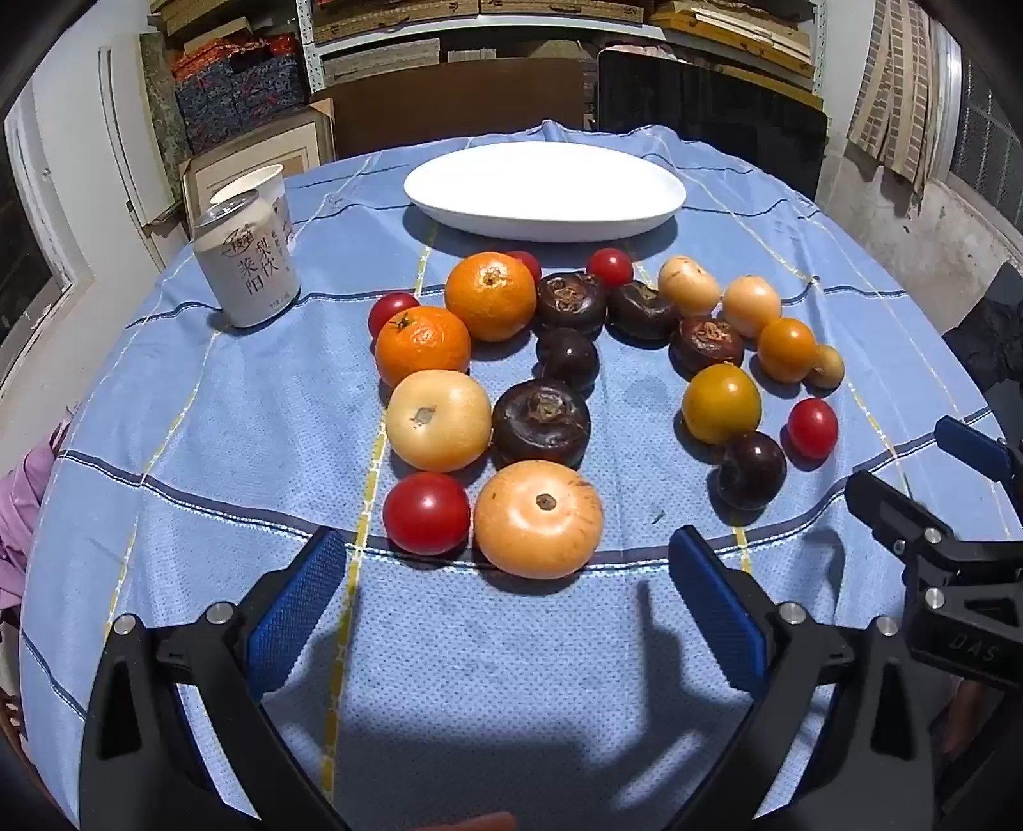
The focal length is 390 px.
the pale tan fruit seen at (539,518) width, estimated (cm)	4.3
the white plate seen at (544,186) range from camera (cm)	34.9
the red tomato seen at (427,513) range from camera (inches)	4.9
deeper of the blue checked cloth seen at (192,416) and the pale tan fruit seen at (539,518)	blue checked cloth
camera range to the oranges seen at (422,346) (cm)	16.6
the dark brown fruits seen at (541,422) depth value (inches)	6.0
